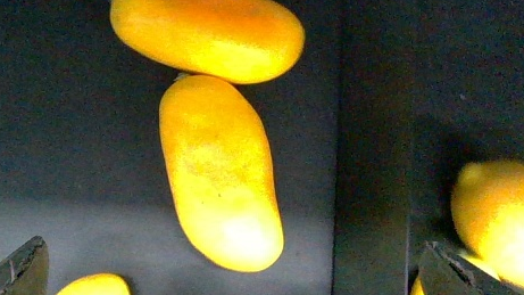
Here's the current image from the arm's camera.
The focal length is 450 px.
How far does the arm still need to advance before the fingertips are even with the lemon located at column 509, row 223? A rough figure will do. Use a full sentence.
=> To be level with the lemon located at column 509, row 223, the gripper must still advance 13 centimeters.
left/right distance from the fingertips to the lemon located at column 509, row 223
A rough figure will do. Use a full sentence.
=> Lining my fingers up with the lemon located at column 509, row 223 takes a sideways move of 17 centimeters to the right.
